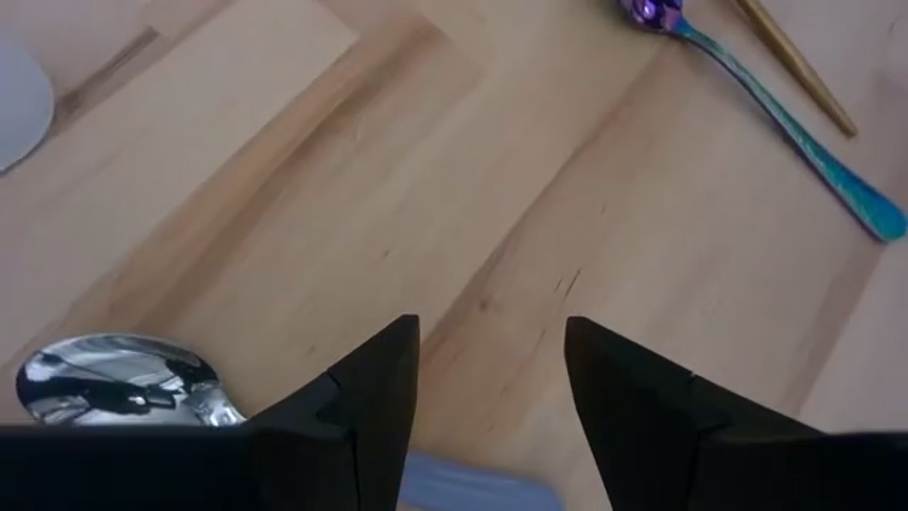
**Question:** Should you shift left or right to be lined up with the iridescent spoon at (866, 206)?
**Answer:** Right.

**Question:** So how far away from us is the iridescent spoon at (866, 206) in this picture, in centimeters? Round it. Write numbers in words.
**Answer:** Twenty-one centimetres.

